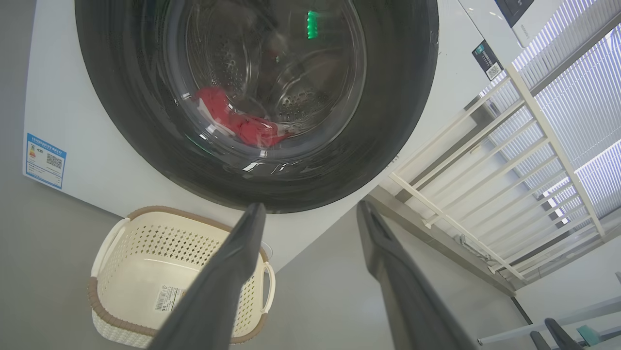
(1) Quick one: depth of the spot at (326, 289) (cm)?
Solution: The camera is 74.8 centimetres from the spot at (326, 289).
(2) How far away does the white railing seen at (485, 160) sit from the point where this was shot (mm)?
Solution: Roughly 1434 millimetres from the viewpoint.
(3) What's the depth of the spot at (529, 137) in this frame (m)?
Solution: Around 1.363 metres.
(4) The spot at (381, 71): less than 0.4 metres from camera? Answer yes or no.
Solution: yes
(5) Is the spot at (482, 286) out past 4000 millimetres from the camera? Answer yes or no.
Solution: no
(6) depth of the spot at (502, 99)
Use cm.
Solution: Around 124.7 centimetres.
